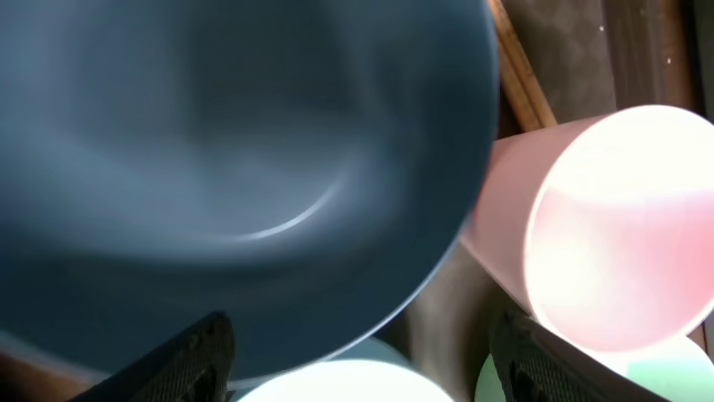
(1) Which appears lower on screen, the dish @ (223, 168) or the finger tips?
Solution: In the shot, the finger tips appear lower than the dish @ (223, 168).
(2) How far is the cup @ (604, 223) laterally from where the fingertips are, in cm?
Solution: Should be 9.7 cm to the right.
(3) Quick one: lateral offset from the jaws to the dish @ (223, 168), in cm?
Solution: Best guess: 5.9 cm to the left.
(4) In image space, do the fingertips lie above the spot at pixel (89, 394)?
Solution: Yes.
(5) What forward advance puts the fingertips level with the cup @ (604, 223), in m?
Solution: The cup @ (604, 223) is 0.053 m ahead.
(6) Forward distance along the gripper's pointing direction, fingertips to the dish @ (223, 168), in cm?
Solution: About 7.7 cm.
